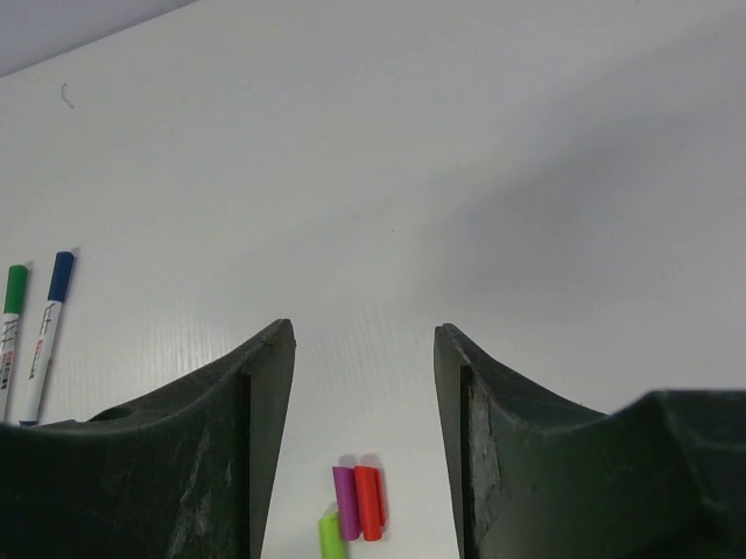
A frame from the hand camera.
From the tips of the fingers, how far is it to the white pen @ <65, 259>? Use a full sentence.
The white pen @ <65, 259> sits 34.2 cm from the gripper's fingertips.
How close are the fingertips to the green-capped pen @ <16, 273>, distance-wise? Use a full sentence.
The distance separating the green-capped pen @ <16, 273> from the fingertips is 38.0 cm.
